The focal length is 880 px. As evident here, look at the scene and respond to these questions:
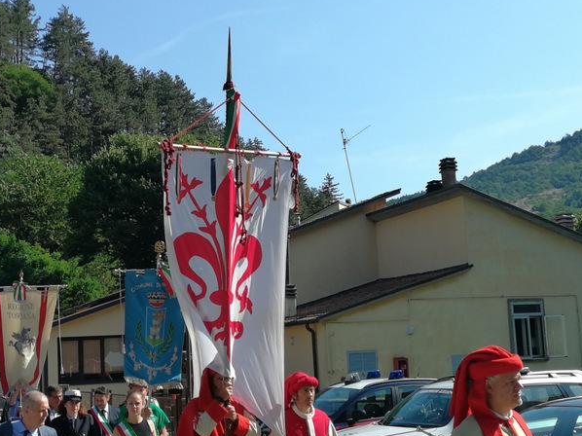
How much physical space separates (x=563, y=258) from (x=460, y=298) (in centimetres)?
366

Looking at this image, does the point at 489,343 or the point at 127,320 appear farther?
the point at 489,343

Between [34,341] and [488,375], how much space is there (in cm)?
1080

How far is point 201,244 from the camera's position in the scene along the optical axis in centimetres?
715

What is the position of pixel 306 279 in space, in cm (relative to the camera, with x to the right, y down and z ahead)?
(46, 194, 2757)

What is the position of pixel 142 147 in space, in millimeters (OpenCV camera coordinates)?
(-8627, -4092, 50754)

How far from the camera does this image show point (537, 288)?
25.3 metres

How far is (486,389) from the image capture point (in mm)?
4118

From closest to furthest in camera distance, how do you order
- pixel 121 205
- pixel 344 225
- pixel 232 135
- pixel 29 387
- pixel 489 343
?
1. pixel 232 135
2. pixel 29 387
3. pixel 489 343
4. pixel 344 225
5. pixel 121 205

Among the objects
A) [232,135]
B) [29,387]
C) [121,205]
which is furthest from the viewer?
[121,205]

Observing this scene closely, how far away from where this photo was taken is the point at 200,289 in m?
6.97

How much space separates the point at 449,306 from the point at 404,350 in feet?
6.13

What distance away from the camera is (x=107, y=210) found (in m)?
49.8

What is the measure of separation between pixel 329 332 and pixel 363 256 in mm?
6540

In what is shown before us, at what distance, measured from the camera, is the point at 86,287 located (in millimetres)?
53806

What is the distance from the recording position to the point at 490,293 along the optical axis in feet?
80.8

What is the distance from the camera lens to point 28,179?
72121 millimetres

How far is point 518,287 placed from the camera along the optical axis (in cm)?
2507

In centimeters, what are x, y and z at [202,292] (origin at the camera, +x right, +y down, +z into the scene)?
(-70, 60, 696)

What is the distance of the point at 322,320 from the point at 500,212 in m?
6.43

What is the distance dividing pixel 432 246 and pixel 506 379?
22.4m

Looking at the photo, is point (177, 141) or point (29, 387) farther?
point (29, 387)

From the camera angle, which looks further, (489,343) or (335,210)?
(335,210)
